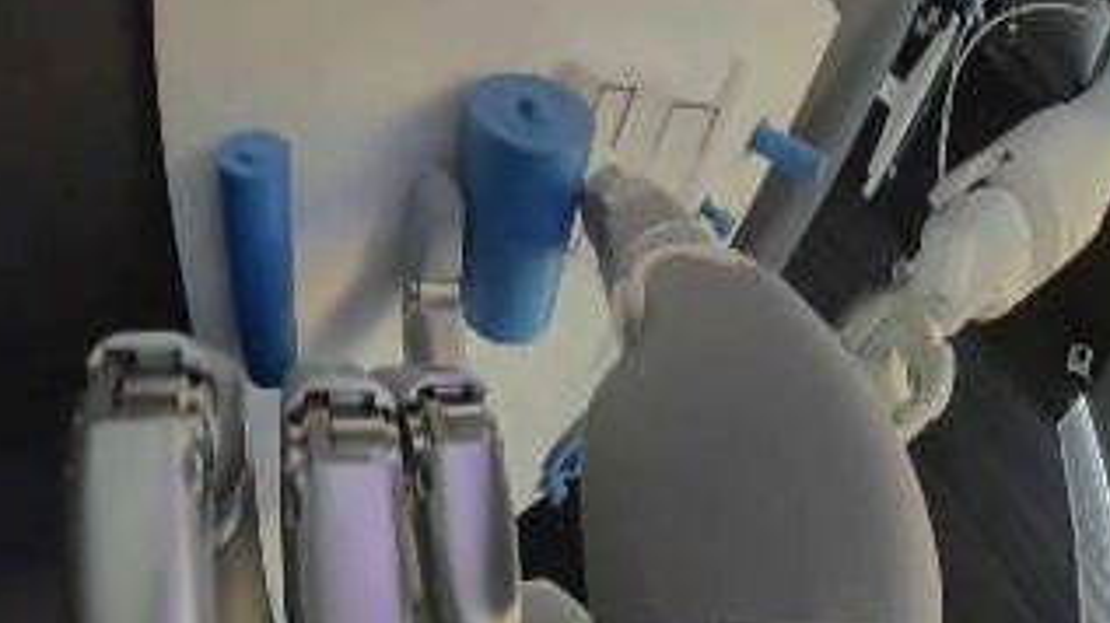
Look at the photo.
Prompt: Told to pick the object farther left in the photo, which should the robot choose: the thinner blue peg at (253,260) or the blue cylinder at (523,204)?
Response: The thinner blue peg.

Prompt: Could the gripper sweep through the whole left half of the photo and hit the thinner blue peg at (253,260)?
Response: Yes.

